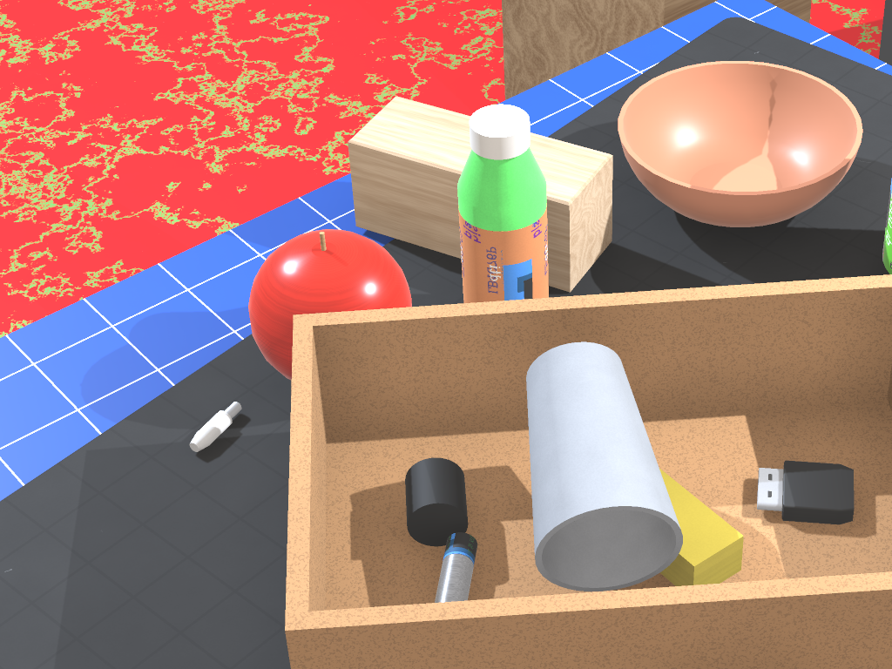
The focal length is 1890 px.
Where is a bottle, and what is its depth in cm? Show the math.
Position in the image: (503, 210)
Opposite edges: (458, 205), (547, 200)
Apparent size = √((547 − 458)² + (205 − 200)²) = 89 px
Actual size ≈ 4.5 cm
Distance = focal length × actual size / apparent size = 1890 × 4.5 / 89 = 95.6 cm
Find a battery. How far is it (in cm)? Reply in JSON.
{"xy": [456, 568], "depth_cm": 85.1}
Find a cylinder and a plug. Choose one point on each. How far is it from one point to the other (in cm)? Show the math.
Cylinder: pixel (435, 501), depth ≈ 86.4 cm
Plug: pixel (807, 492), depth ≈ 88.2 cm
Difference across the image ≈ 17.4 cm
Depth difference = 88.2 − 86.4 = 1.8 cm
Straight-line distance = √(difference across the image² + depth difference²) = √(17.4² + 1.8²) = 17.5 cm
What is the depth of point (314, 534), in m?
0.820
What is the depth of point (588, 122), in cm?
115.5
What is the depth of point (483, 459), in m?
0.925
